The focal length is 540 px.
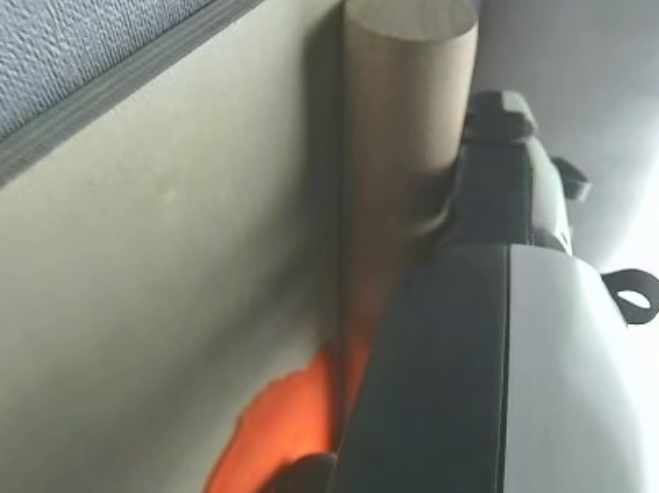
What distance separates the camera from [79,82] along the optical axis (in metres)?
0.076

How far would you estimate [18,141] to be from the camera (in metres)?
0.069

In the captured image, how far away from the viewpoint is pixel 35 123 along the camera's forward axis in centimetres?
7.0

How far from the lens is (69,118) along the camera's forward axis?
7.1cm

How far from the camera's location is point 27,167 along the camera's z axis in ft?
0.220

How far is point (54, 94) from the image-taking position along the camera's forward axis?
0.240 ft

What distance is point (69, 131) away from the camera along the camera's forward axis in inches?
2.77
